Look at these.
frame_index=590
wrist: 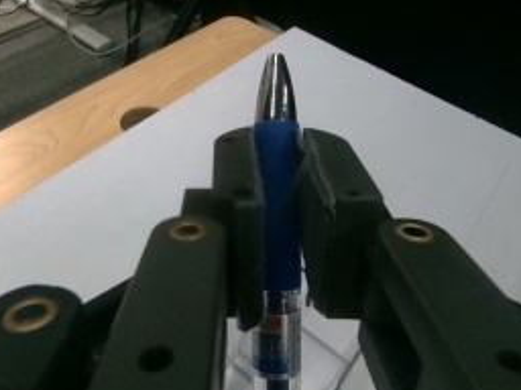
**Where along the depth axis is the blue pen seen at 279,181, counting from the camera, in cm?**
11.1 centimeters

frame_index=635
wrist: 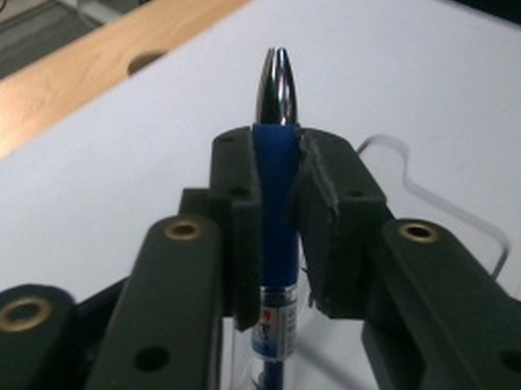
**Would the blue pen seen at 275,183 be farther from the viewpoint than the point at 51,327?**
yep

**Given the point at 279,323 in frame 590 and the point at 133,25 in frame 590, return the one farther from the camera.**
the point at 133,25 in frame 590

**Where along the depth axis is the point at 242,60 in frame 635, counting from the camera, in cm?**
36.8 centimeters

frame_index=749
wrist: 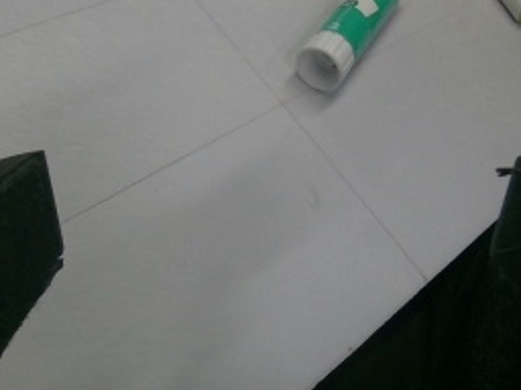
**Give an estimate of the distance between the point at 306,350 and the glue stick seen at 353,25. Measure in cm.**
15.3 centimeters

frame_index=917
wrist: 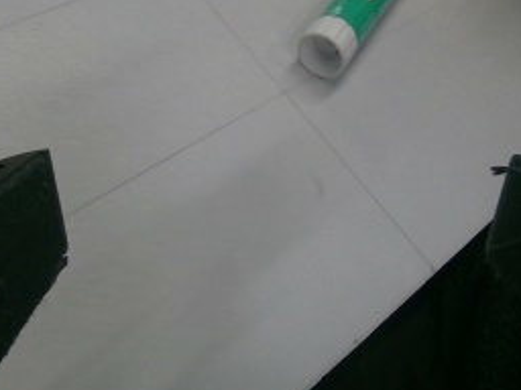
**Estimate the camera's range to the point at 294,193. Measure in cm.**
19.3 centimeters

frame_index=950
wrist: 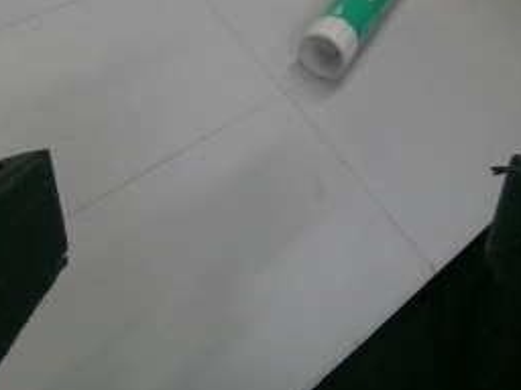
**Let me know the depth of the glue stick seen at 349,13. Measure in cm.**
20.9 centimeters

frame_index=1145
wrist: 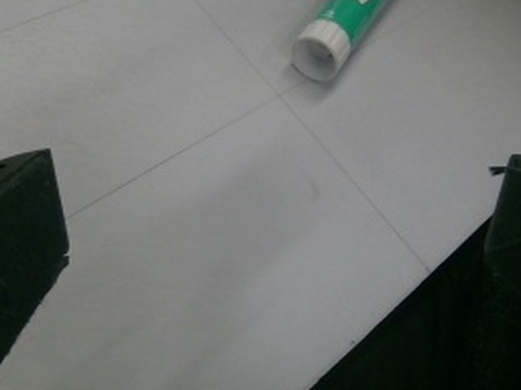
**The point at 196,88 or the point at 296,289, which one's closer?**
the point at 296,289

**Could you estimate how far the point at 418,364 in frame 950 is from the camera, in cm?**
22.2 centimeters

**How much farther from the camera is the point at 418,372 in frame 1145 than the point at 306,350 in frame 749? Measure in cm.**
5.3 centimeters

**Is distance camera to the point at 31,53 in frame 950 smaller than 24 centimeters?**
yep

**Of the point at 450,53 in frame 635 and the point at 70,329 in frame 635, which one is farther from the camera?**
the point at 450,53 in frame 635

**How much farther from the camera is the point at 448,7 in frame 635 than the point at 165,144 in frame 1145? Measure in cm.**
26.1 centimeters

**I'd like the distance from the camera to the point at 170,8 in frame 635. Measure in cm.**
45.0 centimeters

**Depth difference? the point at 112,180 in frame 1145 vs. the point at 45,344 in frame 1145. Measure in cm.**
3.0 centimeters

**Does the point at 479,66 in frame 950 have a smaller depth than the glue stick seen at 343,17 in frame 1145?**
nope

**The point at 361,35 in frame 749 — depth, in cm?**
22.0 centimeters

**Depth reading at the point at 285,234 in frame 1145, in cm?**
18.6 centimeters

